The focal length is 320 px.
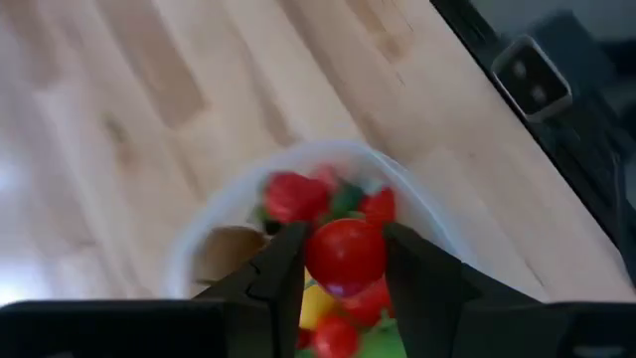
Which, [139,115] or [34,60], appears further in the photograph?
[34,60]

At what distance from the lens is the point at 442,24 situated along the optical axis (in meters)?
0.225

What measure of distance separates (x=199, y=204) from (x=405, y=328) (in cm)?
19.6

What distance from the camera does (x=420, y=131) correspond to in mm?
219

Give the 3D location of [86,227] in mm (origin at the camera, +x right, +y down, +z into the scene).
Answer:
(-189, 36, 258)

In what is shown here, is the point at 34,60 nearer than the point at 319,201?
No

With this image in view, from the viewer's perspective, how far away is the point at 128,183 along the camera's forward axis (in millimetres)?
256

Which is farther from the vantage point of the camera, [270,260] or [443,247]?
[443,247]

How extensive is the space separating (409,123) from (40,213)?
30.7 centimetres

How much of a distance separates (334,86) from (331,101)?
0.012m

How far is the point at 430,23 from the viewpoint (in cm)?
22.6

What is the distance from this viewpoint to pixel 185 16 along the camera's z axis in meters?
0.266

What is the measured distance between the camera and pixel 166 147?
0.254 meters

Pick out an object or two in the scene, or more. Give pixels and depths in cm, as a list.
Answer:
- round red toy fruit [345,254]: 9.3 cm

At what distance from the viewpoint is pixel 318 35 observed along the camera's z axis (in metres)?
0.241

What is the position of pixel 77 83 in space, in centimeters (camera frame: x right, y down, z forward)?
(-21.3, -8.6, 27.8)

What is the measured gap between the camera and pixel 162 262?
24.2cm

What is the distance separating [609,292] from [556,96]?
12.0 cm
